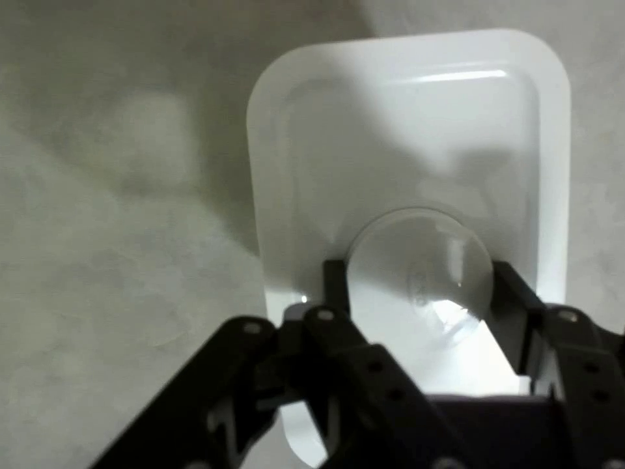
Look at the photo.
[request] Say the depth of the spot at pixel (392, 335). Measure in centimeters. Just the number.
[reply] 16.4
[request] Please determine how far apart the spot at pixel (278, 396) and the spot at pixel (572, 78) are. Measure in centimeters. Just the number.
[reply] 30.5
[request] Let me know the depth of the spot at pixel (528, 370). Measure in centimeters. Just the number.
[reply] 13.2
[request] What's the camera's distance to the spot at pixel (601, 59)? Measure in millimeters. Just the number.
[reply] 310
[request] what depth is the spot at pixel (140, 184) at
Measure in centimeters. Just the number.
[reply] 33.8
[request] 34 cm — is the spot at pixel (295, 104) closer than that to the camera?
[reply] yes
